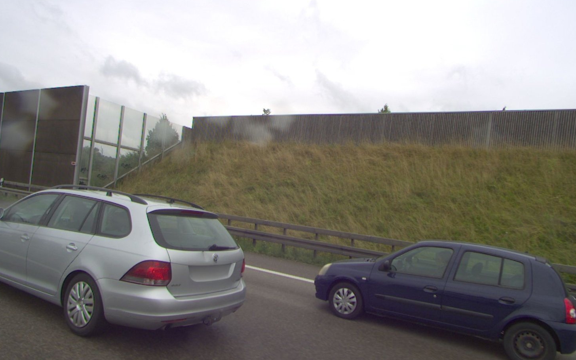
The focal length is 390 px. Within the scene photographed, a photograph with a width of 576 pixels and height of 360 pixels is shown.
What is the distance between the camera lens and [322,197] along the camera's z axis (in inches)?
813

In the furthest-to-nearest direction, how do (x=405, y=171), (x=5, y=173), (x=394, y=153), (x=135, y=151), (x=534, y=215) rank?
(x=135, y=151) > (x=5, y=173) > (x=394, y=153) > (x=405, y=171) > (x=534, y=215)

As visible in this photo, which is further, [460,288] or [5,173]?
[5,173]

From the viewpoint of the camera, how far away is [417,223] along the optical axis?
1704 cm

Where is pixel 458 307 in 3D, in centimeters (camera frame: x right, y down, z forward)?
(232, 167, 526)

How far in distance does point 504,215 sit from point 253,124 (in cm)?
1923

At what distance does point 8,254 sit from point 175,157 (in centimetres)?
2609

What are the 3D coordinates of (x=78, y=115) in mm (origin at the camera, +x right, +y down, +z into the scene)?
(-12506, -3694, 23337)

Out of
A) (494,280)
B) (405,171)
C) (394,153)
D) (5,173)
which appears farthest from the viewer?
(5,173)

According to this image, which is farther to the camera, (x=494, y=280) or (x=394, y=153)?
(x=394, y=153)

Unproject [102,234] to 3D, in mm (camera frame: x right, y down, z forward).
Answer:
(-1840, 515, 3795)

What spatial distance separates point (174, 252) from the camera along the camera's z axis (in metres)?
3.27

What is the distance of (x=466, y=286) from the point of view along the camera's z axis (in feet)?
17.4

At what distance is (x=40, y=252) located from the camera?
4.27 meters

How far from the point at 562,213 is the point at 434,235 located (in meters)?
5.15

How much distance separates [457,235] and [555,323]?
11.9 metres

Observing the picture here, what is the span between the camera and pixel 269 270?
335cm

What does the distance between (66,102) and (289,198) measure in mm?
14988

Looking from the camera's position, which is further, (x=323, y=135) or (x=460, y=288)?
(x=323, y=135)

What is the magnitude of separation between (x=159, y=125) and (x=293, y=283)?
3403cm

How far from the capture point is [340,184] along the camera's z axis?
21.5 m

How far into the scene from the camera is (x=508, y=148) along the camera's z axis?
2142 centimetres

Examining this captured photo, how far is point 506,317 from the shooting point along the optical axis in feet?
16.3
